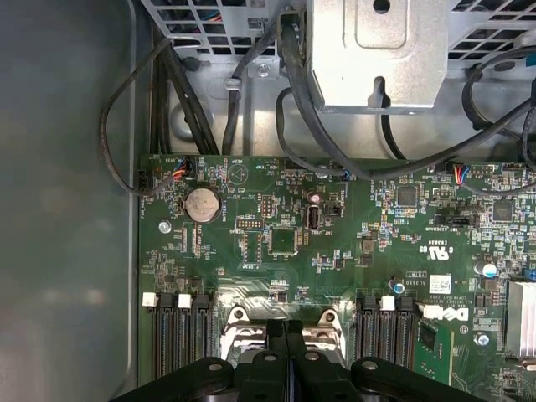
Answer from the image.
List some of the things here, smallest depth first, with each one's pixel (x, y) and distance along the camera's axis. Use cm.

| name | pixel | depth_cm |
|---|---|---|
| black cable | [295, 69] | 12.9 |
| black cable | [270, 36] | 17.0 |
| black cable | [479, 121] | 18.5 |
| black cable | [527, 188] | 18.5 |
| black cable | [530, 118] | 18.7 |
| silver heat sink | [521, 333] | 19.0 |
| black USB port | [312, 212] | 19.0 |
| silver capacitor | [487, 269] | 19.1 |
| silver metal bracket | [327, 335] | 19.8 |
| green circuit board | [266, 237] | 20.2 |
| black cable | [385, 122] | 20.2 |
| black cable | [172, 68] | 20.3 |
| black cable | [177, 73] | 20.4 |
| silver metal bracket | [229, 84] | 20.9 |
| black cable | [155, 86] | 21.3 |
| black cable | [163, 93] | 21.4 |

